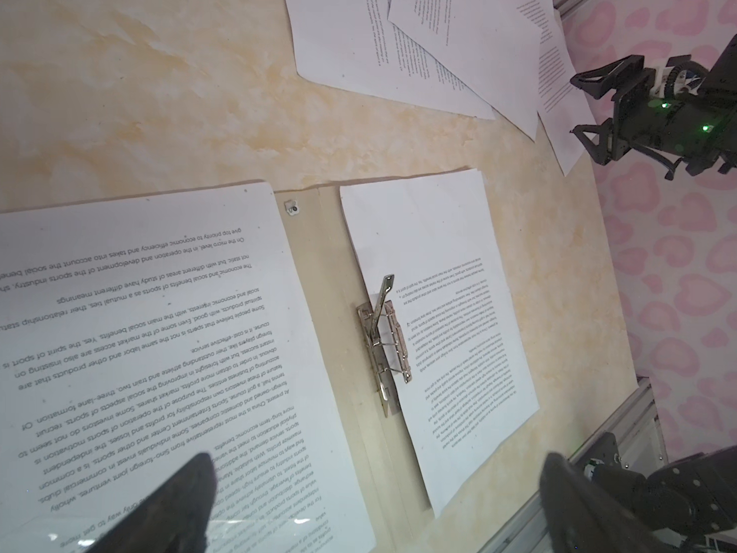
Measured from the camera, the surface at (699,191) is 571 mm away.
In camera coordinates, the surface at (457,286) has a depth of 384 mm.
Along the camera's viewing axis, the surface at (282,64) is 301 mm out.
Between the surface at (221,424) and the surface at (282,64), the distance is 280 mm.
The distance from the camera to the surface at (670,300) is 622 mm.
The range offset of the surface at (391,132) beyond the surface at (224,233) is 111 mm.
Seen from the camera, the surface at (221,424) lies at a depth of 235 mm.
